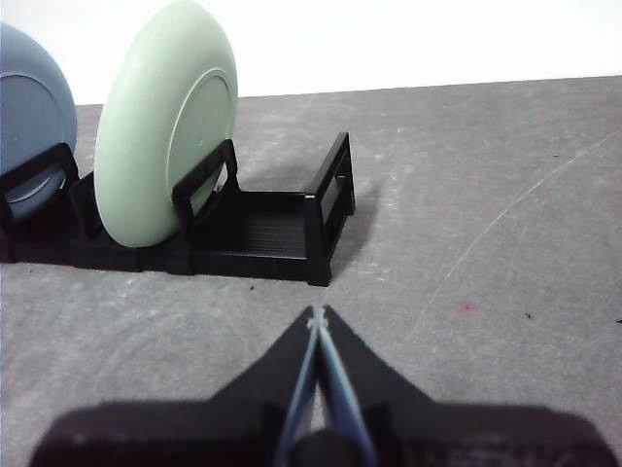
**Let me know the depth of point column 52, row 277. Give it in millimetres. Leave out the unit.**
388

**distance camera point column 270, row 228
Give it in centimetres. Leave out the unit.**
40

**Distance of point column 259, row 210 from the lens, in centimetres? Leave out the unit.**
43

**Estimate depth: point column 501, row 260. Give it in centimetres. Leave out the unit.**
33

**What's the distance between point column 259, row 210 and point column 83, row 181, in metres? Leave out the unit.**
0.15

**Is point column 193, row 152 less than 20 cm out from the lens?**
Nope

